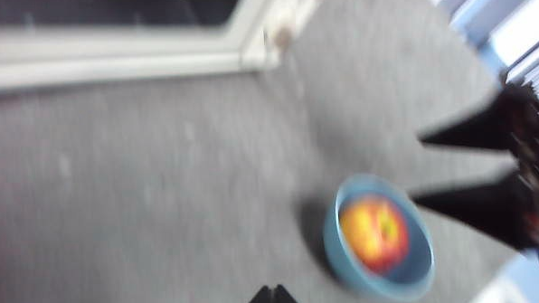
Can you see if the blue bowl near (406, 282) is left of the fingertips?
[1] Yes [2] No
[2]
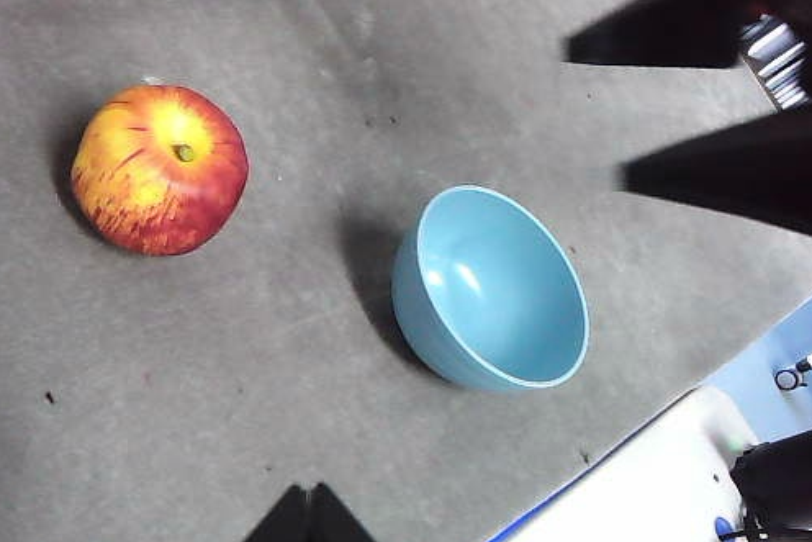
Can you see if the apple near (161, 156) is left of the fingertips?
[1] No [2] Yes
[2]
